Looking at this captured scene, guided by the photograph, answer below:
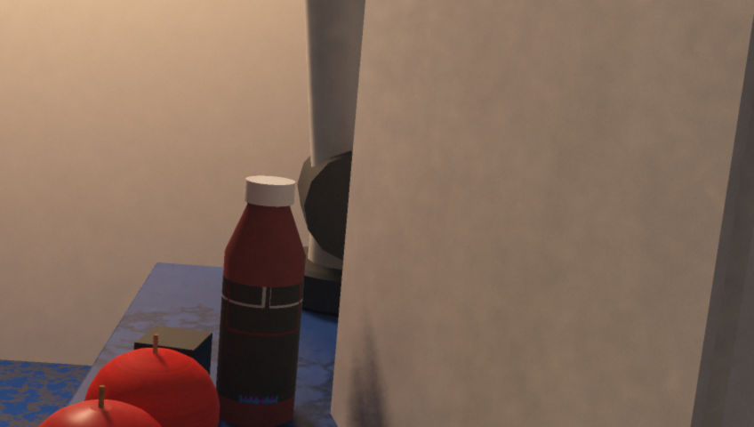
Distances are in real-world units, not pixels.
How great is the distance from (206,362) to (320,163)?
10.05 inches

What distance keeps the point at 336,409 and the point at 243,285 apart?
0.333ft

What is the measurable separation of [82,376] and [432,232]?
2.490m

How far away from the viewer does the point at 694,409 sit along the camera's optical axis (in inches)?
11.04

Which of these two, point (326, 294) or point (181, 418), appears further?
point (326, 294)

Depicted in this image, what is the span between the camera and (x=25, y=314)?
112.75 inches

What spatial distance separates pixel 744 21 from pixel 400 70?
301 millimetres

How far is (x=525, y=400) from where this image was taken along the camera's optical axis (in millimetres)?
385

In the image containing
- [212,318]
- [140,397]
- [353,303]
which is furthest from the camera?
[212,318]

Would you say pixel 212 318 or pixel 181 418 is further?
pixel 212 318

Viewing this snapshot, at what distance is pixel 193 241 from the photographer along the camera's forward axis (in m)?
2.848

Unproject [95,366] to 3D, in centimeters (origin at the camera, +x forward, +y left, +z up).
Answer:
(72.2, 19.0, -10.4)

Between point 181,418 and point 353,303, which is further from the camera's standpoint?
point 353,303

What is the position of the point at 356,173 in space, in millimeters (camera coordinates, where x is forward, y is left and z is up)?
(635, 12, 23)

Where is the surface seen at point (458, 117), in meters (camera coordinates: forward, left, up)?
(0.465, -0.035, 0.042)

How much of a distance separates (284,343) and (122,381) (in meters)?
0.123

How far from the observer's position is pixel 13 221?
2.813 metres

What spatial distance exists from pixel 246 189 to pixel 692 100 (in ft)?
1.263

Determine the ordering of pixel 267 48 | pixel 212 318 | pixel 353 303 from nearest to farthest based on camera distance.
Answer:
pixel 353 303, pixel 212 318, pixel 267 48

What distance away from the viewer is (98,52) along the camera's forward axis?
8.987ft

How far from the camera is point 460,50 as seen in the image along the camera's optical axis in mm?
466

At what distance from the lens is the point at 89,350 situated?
2.892 meters

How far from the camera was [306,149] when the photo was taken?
2816 millimetres
